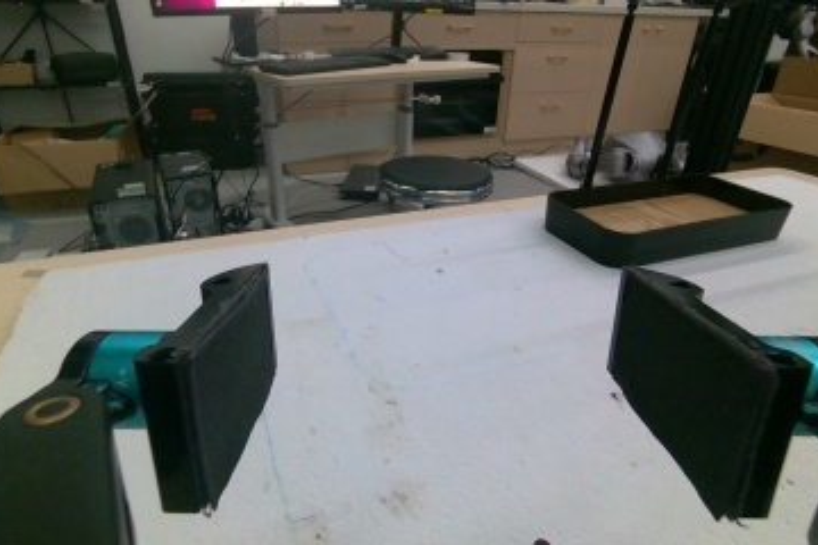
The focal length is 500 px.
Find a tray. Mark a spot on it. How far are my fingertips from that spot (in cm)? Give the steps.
Where the fingertips would meet: pixel (437, 305), depth ~ 11.4 cm
Tray: pixel (662, 230), depth ~ 37.4 cm
Forward = object depth - fingertip depth = 37.4 - 11.4 = 26.0 cm
Right of the fingertips ~ 19.4 cm
Down from the fingertips ~ -3.9 cm
Distance = sqrt(forward**2 + right**2 + down**2) = sqrt(26.0**2 + 19.4**2 + (-3.9)**2) = 32.7 cm
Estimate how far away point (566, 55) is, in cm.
278.8
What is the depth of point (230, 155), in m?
2.596
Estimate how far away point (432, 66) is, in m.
1.600
